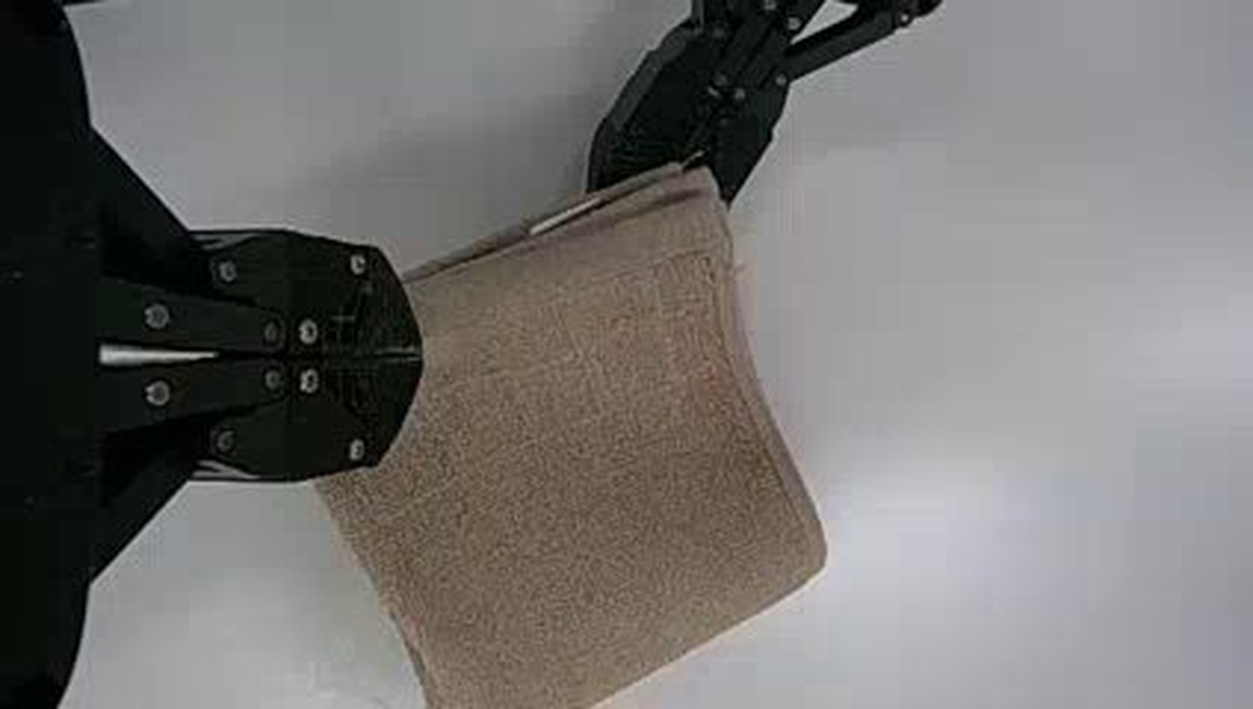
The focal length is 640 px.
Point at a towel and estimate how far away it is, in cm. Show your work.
Location: (580, 524)
Edge pixels: (353, 543), (758, 385)
Size in the image = √((758 - 353)² + (543 - 385)²) = 435 px
Real size ≈ 15.7 cm
Distance from the camera = focal length · real size / size in the image = 640 · 15.7 / 435 = 23.1 cm
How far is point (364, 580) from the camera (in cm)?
26.1
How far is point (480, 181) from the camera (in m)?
0.256
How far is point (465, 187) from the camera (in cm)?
25.5
